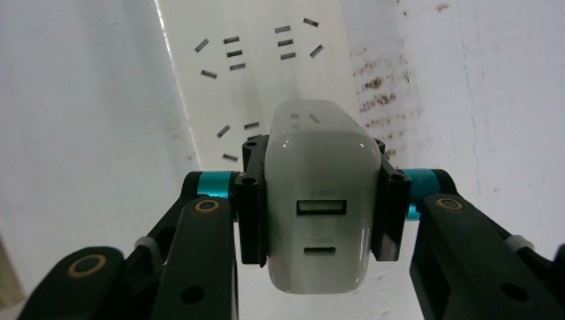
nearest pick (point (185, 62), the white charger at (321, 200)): The white charger at (321, 200).
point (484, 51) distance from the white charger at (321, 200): 7 in.
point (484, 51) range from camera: 7 in.
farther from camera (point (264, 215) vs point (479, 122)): Point (479, 122).
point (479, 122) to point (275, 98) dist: 5 in.
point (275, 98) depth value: 6 in.
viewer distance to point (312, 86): 6 in.
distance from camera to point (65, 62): 6 in.
